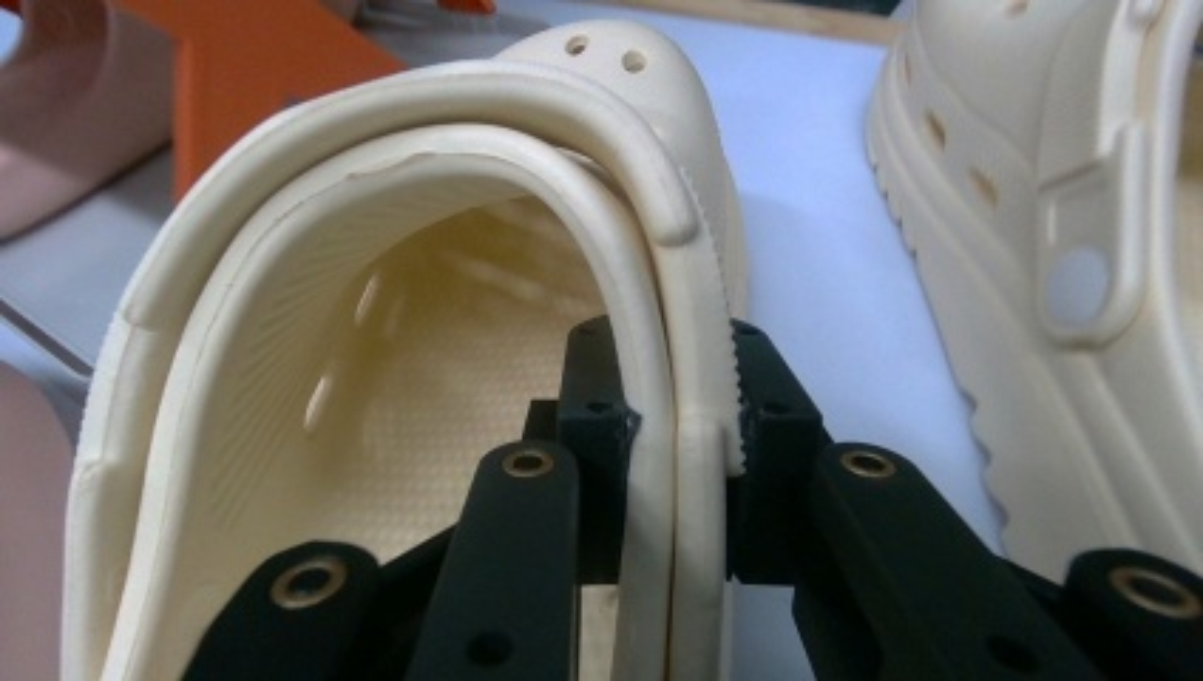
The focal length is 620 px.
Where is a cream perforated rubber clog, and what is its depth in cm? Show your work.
Position in the image: (412, 177)
Endpoints: (103, 350), (730, 350)
Size in the image = 730 - 103 = 627 px
Physical size ≈ 8.8 cm
Distance = focal length · physical size / size in the image = 620 · 8.8 / 627 = 8.7 cm
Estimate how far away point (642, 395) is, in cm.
7.8
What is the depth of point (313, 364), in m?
0.119
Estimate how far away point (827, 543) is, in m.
0.068
